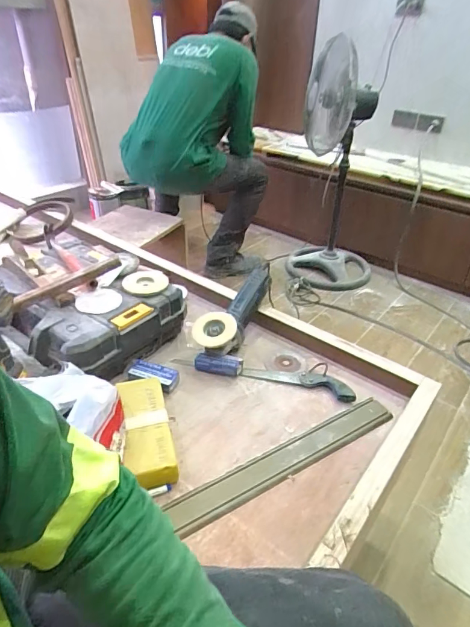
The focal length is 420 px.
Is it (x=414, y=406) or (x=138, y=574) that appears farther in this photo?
(x=414, y=406)

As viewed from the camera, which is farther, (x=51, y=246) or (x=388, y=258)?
(x=388, y=258)

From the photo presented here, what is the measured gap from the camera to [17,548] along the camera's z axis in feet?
0.955

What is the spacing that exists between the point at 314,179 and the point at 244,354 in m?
1.513

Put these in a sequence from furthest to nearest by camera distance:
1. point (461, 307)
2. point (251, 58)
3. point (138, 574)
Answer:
point (461, 307) → point (251, 58) → point (138, 574)

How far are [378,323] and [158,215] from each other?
3.384 ft

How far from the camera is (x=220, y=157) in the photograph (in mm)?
1565

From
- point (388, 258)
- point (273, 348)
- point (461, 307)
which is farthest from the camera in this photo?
point (388, 258)

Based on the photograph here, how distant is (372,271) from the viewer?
7.094 ft

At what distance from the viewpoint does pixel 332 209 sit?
217.2cm

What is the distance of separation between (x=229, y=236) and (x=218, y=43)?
0.785 metres

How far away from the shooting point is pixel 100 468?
34.7cm

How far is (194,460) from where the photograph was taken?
2.370 ft

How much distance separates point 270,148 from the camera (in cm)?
242.7

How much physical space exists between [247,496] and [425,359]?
1149 mm

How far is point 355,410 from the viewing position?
2.735 ft

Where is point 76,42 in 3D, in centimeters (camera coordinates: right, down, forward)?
(-80.4, -137.7, 213.1)

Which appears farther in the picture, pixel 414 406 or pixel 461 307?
pixel 461 307

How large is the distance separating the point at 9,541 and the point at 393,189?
2159 mm

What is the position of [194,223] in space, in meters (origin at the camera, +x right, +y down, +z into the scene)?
(-0.237, -0.522, 2.446)

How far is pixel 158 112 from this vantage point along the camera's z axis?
161.3 centimetres

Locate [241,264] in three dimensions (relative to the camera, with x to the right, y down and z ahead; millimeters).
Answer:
(30, -233, 1989)

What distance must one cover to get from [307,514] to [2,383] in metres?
0.532
